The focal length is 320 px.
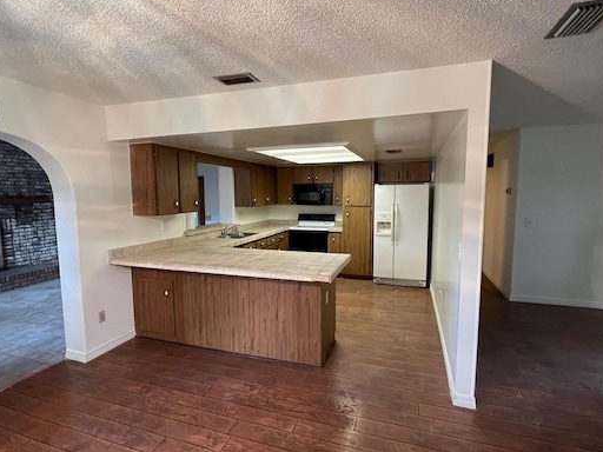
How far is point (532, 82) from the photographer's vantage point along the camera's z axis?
251 cm

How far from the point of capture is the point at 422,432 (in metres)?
2.09

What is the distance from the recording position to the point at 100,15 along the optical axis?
1.51 metres

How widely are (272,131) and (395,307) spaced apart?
288 cm

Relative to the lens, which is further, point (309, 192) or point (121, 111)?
point (309, 192)

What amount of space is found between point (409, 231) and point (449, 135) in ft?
7.53

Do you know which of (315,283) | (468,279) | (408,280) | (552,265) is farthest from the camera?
(408,280)

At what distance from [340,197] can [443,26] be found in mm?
4196

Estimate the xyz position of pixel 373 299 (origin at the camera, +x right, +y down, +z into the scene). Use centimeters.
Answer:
(105, 107, 470)

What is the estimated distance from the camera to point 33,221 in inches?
243

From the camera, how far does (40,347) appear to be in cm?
331

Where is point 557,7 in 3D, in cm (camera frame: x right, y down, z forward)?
(115, -98, 147)

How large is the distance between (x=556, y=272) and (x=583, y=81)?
2.93 metres

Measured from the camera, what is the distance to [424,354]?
3.10 metres

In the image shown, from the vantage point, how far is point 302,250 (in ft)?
19.8

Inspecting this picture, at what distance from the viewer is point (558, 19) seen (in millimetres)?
1573

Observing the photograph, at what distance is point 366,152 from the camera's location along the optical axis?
4381 millimetres

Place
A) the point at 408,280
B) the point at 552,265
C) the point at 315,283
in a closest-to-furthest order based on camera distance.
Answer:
the point at 315,283
the point at 552,265
the point at 408,280

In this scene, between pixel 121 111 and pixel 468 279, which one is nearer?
pixel 468 279

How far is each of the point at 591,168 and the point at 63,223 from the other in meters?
6.11

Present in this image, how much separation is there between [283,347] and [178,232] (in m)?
2.13

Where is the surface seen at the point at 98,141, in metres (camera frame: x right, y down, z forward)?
(-1.96, -0.81, 3.09)

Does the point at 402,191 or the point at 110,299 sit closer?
the point at 110,299
